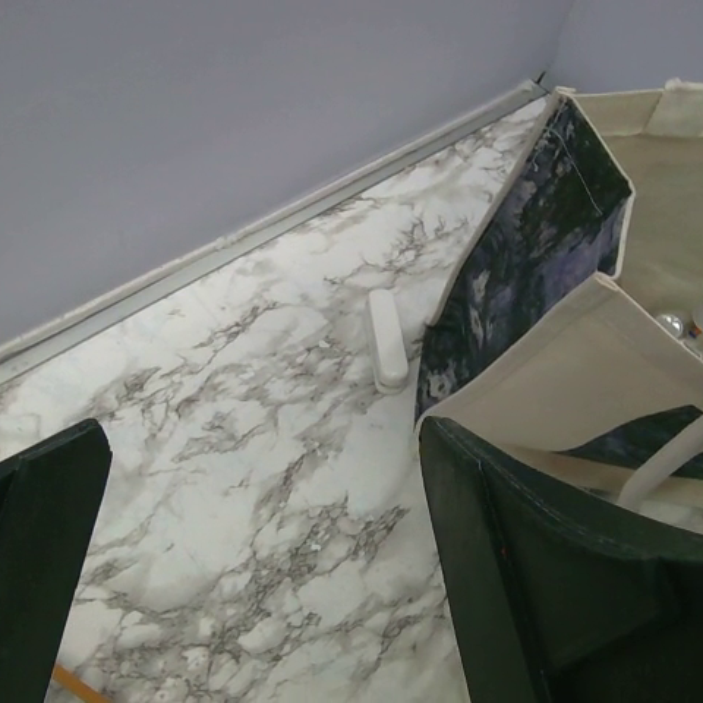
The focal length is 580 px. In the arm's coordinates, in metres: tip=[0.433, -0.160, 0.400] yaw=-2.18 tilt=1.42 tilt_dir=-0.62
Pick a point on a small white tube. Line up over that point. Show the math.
Small white tube: at (384, 333)
Going straight down, the gripper lands at: (266, 621)
Offset right in the picture ≈ 0.114 m
Offset up in the picture ≈ 0.255 m
Picture right, in the arm's axes = (cos(yaw), sin(yaw)) = (cos(-2.18), sin(-2.18)) = (-0.572, -0.820)
Picture up, in the arm's axes = (-sin(yaw), cos(yaw)) = (0.820, -0.572)
Move = offset right * picture right + offset up * picture up = 0.114 * (-0.572, -0.820) + 0.255 * (0.820, -0.572) = (0.144, -0.239) m
New position = tip + move = (0.433, -0.160) + (0.144, -0.239) = (0.577, -0.399) m
Length of the move = sqrt(0.144^2 + (-0.239)^2) = 0.279 m
Lined up to begin with (within 0.02 m)? 0.279 >= 0.02, so no
